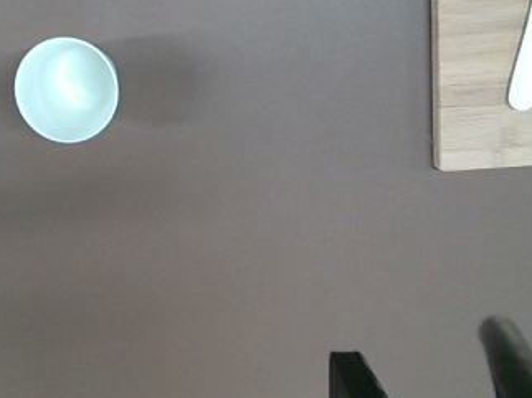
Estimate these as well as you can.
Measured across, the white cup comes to 3.1 inches.
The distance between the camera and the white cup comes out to 20.6 inches.
